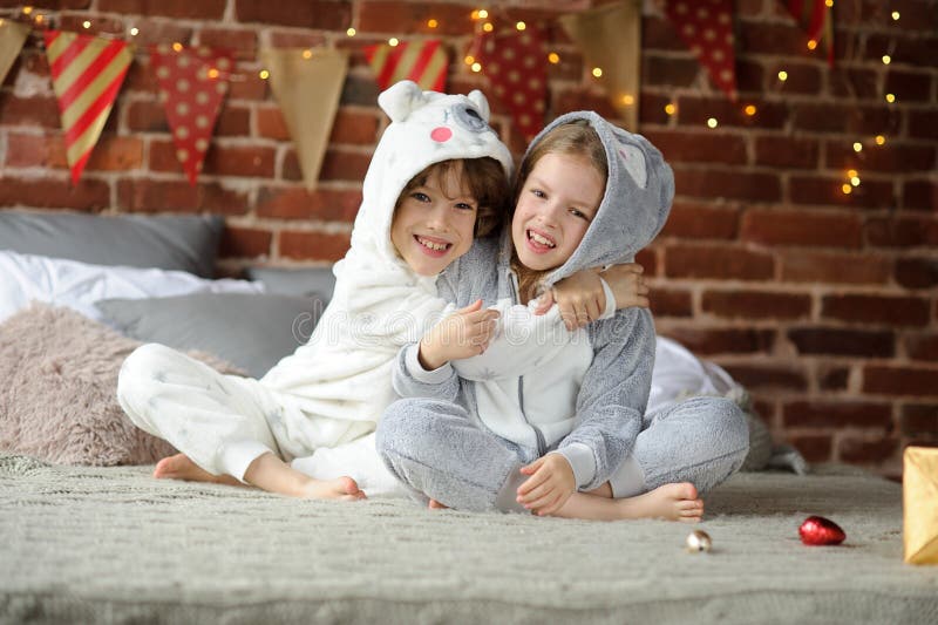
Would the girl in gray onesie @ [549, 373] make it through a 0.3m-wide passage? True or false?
False
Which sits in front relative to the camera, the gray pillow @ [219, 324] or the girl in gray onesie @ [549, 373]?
girl in gray onesie
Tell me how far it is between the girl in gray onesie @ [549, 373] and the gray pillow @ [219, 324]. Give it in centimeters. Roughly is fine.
80
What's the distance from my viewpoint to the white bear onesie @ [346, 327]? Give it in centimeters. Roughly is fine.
274
